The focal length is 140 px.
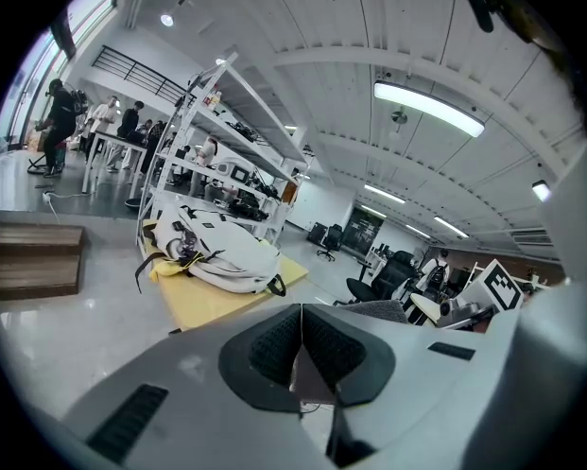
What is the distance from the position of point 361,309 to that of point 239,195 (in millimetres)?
3116

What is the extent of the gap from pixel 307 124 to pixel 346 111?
89.3cm

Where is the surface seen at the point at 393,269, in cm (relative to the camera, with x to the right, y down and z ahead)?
(140.6, 48.3, 173.1)

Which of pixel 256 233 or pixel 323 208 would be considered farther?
pixel 323 208

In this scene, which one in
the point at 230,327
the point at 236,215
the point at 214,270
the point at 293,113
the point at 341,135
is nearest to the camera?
the point at 230,327

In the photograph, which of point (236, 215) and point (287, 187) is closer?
point (236, 215)

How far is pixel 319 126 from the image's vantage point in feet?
8.790

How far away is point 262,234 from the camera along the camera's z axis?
2954mm

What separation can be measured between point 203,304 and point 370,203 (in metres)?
5.503

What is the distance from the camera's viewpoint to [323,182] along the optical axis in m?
5.105

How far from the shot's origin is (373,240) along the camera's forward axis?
465.0 centimetres

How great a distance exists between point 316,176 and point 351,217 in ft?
6.701

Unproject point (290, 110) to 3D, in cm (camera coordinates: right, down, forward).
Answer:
(-7.3, -233.6, 217.7)

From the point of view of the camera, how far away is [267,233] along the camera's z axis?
9.868 ft

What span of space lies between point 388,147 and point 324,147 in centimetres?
176.5

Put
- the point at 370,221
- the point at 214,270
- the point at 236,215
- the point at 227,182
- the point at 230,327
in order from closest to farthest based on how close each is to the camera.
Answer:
1. the point at 230,327
2. the point at 214,270
3. the point at 227,182
4. the point at 236,215
5. the point at 370,221

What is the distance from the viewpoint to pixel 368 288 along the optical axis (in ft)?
5.978

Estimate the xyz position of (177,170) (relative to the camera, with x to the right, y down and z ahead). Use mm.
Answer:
(-3183, -1748, 3122)

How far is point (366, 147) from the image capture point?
2.554 metres

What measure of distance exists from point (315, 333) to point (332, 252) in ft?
16.810

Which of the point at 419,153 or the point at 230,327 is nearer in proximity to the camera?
the point at 230,327

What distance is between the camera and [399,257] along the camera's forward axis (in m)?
1.731

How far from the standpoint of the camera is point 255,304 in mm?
392
